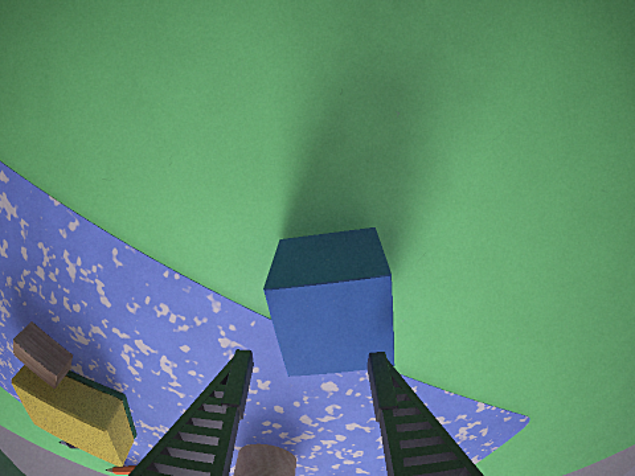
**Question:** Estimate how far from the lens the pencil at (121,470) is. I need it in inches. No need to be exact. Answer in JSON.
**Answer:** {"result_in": 10}

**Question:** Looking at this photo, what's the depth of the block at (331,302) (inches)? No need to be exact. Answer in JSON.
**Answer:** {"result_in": 4}

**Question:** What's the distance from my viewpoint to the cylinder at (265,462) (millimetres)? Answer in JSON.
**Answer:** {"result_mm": 203}

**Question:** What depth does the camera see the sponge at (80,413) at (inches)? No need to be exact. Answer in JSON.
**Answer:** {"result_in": 7}

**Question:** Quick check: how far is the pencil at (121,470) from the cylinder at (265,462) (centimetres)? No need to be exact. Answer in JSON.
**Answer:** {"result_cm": 21}

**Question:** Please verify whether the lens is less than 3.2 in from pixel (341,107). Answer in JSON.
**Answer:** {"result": false}

